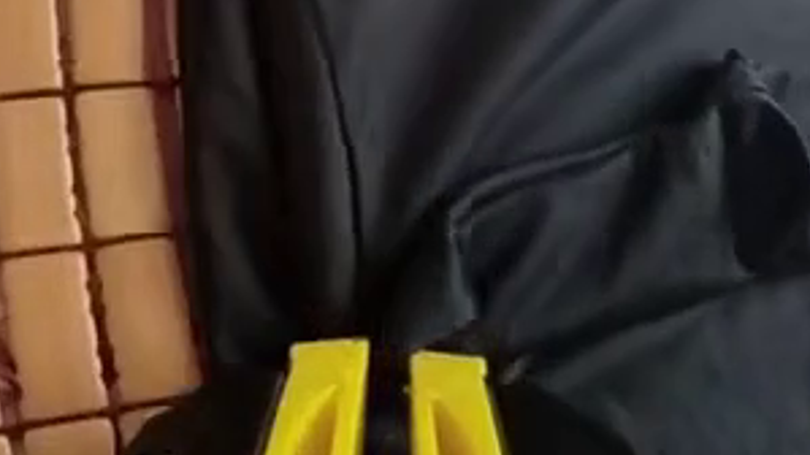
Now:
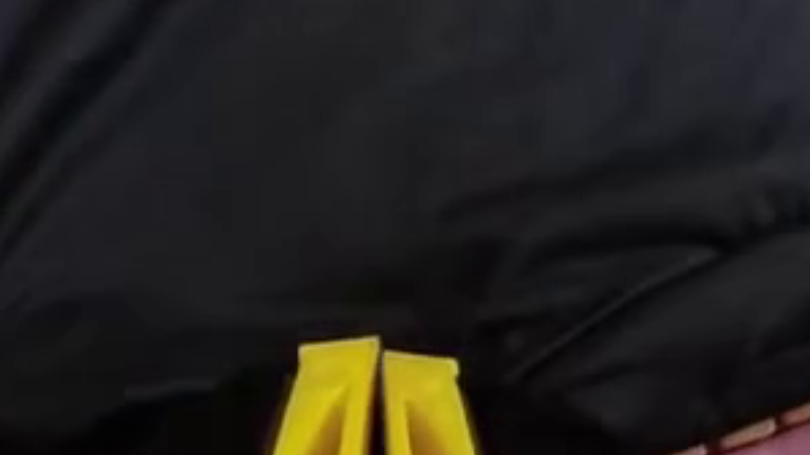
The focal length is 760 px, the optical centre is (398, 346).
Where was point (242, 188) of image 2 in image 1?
[579, 264]
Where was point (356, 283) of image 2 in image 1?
[646, 350]
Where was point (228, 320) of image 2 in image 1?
[567, 377]
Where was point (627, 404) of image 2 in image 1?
[793, 449]
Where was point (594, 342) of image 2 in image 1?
[776, 402]
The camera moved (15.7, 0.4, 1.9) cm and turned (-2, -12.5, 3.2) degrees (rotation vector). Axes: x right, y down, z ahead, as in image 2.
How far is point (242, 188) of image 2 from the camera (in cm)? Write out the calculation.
Same point in image 1: (579, 264)
Lens distortion: small
With the camera's turn undone = (579, 264) rotated by (2, 12.5, -3.2) degrees = (762, 213)
Parallax in x = 762 - 242 = 520 px
Pixels from centre = 762 - 398 = 364 px
Depth = (focal length * move right - pixels from centre * move ahead) / parallax = (760 * 15.7 - 364 * 1.9) / 520 = (11932 - 691.6) / 520 = 11240.4 / 520 = 21.6 cm
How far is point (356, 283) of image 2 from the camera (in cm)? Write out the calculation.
Same point in image 1: (646, 350)
Lens distortion: small
With the camera's turn undone = (646, 350) rotated by (2, 12.5, -3.2) degrees = (846, 302)
Parallax in x = 846 - 356 = 490 px
Pixels from centre = 846 - 398 = 448 px
Depth = (focal length * move right - pixels from centre * move ahead) / parallax = (760 * 15.7 - 448 * 1.9) / 490 = (11932 - 851.2) / 490 = 11080.8 / 490 = 22.6 cm
